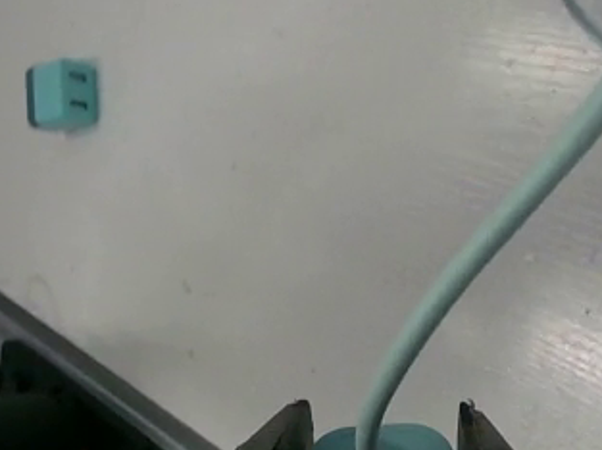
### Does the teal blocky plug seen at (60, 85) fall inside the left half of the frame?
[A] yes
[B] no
[A]

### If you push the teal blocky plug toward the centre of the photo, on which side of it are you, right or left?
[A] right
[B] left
[B]

